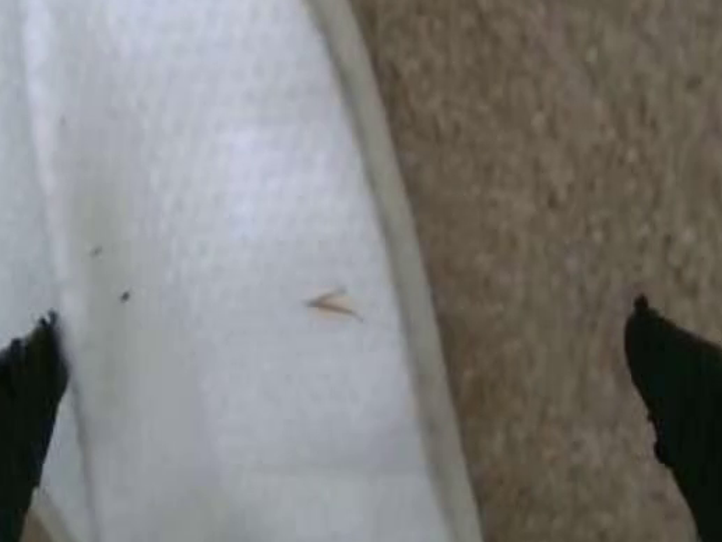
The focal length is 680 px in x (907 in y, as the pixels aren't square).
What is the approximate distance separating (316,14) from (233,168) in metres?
0.028

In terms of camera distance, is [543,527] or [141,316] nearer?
[141,316]

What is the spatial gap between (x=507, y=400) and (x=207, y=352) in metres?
0.070

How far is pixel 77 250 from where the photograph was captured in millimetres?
124

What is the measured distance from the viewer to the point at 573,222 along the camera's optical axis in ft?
0.509

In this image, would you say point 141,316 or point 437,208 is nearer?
point 141,316

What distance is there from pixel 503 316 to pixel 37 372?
0.100 metres

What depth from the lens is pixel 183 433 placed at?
142mm

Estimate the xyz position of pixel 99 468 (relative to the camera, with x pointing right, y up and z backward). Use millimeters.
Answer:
(-50, -28, -125)

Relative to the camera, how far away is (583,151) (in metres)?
0.152

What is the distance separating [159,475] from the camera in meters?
0.138

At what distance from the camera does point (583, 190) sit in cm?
15.4

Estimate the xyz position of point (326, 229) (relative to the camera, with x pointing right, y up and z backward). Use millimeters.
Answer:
(-8, 6, -143)

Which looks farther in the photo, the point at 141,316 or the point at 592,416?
the point at 592,416

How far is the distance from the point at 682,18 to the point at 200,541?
5.12 inches

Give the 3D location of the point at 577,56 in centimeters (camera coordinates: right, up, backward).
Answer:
(4.4, 3.3, -14.9)

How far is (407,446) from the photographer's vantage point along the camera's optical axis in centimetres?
15.3

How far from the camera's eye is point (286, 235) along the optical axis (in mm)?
143

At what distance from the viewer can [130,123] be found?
131 millimetres

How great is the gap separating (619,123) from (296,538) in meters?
0.098
